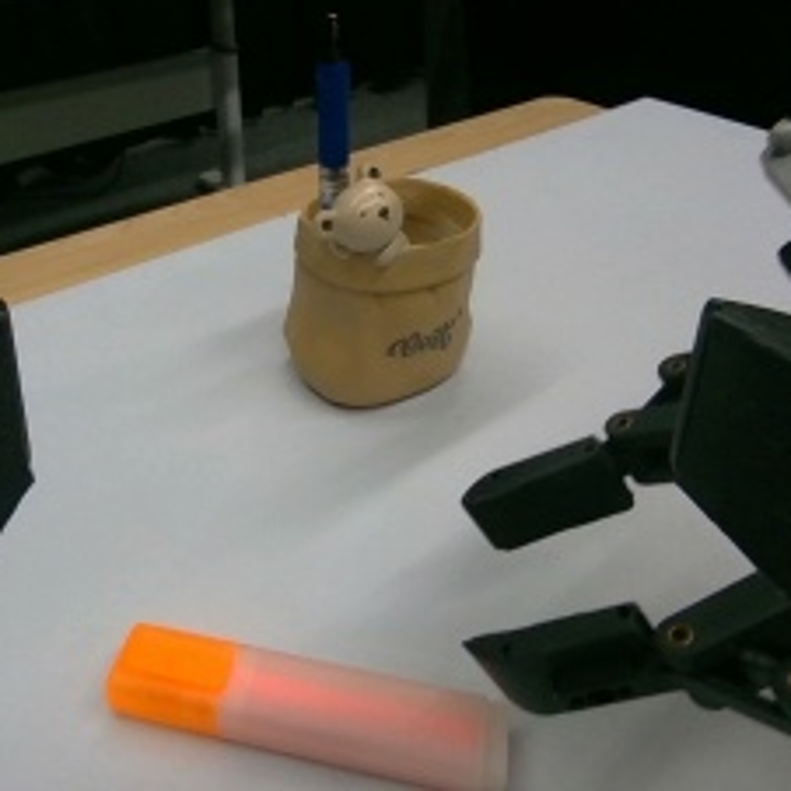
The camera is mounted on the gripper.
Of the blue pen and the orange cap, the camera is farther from the blue pen.
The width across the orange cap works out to 3.2 cm.
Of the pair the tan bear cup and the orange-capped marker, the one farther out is the tan bear cup.
